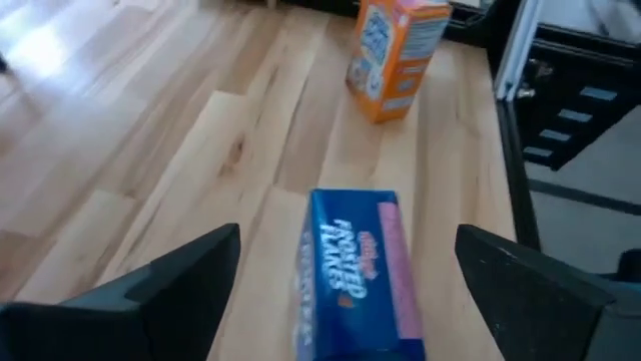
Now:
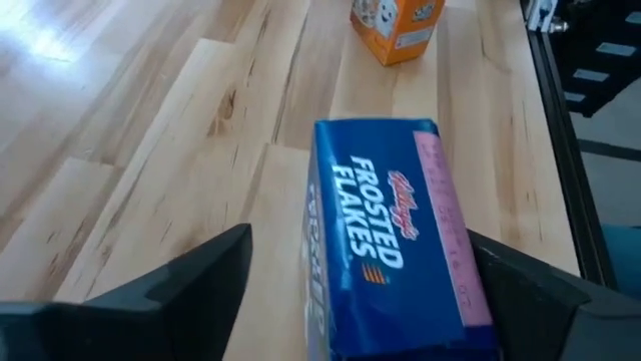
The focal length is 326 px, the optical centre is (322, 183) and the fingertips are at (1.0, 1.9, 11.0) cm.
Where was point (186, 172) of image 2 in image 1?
[198, 208]
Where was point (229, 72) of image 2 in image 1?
[239, 121]
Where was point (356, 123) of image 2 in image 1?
[340, 193]
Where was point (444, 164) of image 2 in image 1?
[399, 227]
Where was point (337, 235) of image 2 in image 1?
[321, 275]
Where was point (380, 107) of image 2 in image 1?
[367, 160]
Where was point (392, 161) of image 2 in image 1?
[362, 224]
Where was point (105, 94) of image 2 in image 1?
[131, 135]
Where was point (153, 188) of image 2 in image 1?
[168, 221]
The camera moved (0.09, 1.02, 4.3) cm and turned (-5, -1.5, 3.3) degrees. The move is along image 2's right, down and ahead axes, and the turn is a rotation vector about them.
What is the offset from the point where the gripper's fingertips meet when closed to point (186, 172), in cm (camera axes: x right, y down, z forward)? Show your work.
Match in image 1: (198, 208)
Lens distortion: small
Without the rotation = (198, 208) rotated by (5, 1.5, -3.3) degrees = (209, 186)
Disparity in x = 209 − 186 = 23 px
Pixels from centre = 209 − 322 = -113 px
Depth = (focal length × move right − pixels from centre × move ahead) / disparity = (326 × 0.09 − (-113) × 4.3) / 23 = (29.34 − (-485.9)) / 23 = 515.24 / 23 = 22.4 cm
Right of the camera = (x − centre x) × depth / focal length = (186 − 322) × 22.4 / 326 = -9.3 cm
Down from the camera = (y − centre y) × depth / focal length = (172 − 183) × 22.4 / 326 = -0.8 cm
Offset = (right, down, depth) − fingertips = (-9.3, -0.8, 22.4) − (1.0, 1.9, 11.0) = (-10.3, -2.7, 11.4) cm
Between the fingers? no
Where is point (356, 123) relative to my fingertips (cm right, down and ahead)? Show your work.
Match in image 1: (340, 193)
Lens distortion: small
Without the rotation = (340, 193) rotated by (5, 1.5, -3.3) degrees = (348, 163)
Disparity in y = 163 − 123 = 40 px
Pixels from centre = 163 − 183 = -20 px
Depth = (focal length × move down − pixels from centre × move ahead) / disparity = (326 × 1.02 − (-20) × 4.3) / 40 = (332.52 − (-86)) / 40 = 418.52 / 40 = 10.5 cm
Right of the camera = (x − centre x) × depth / focal length = (356 − 322) × 10.5 / 326 = 1.1 cm
Down from the camera = (y − centre y) × depth / focal length = (123 − 183) × 10.5 / 326 = -1.9 cm
Offset = (right, down, depth) − fingertips = (1.1, -1.9, 10.5) − (1.0, 1.9, 11.0) = (0.1, -3.8, -0.5) cm
Between the fingers? no
